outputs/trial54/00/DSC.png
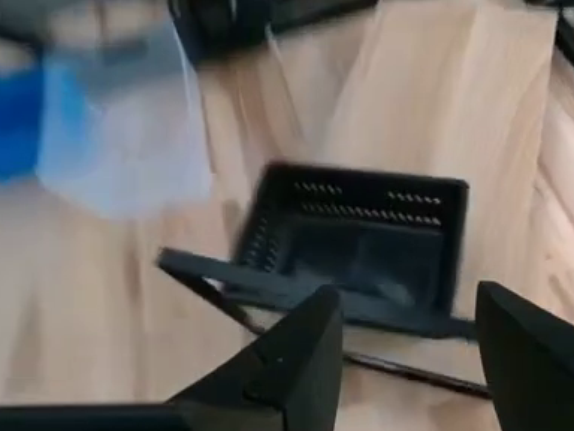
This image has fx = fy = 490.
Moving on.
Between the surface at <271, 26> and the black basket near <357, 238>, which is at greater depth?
The surface at <271, 26>

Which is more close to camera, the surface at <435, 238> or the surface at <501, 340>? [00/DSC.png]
The surface at <501, 340>

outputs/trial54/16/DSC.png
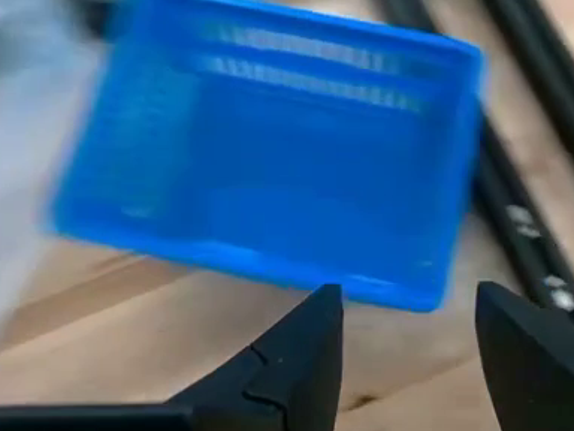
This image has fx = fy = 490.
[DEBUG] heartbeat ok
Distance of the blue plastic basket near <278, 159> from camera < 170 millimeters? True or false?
False

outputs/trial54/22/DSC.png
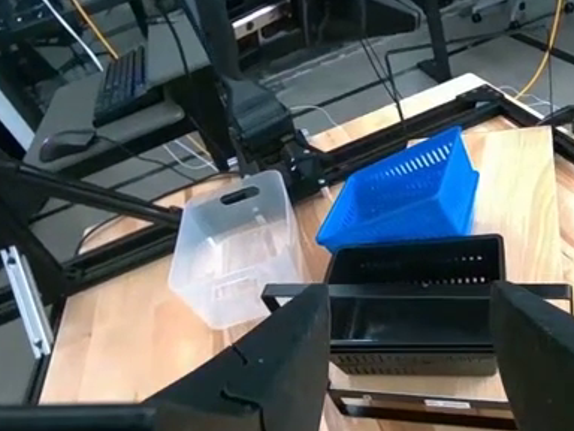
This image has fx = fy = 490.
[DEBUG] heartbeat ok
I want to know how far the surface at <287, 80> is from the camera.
3636 millimeters

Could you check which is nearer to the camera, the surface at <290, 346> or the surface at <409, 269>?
The surface at <290, 346>

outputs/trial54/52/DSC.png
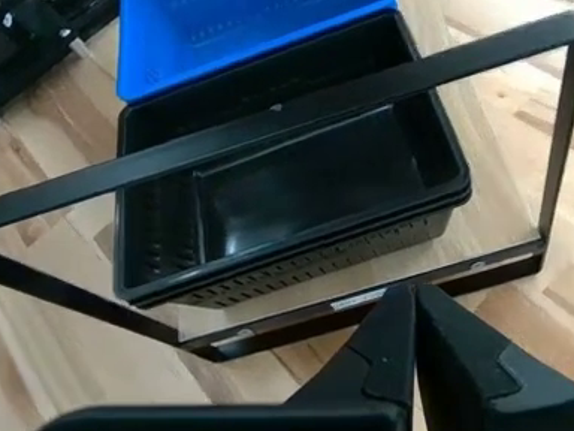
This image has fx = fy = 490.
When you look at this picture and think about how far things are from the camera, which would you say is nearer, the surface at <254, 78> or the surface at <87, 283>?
The surface at <254, 78>

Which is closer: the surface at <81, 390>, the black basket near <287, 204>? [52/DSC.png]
The black basket near <287, 204>

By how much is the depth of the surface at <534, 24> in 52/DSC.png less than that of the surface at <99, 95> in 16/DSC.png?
114 millimeters

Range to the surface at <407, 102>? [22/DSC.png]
883 millimeters

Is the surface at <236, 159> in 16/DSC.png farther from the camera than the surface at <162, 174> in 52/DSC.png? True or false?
True

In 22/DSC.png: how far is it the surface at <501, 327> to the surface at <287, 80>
3689 millimeters

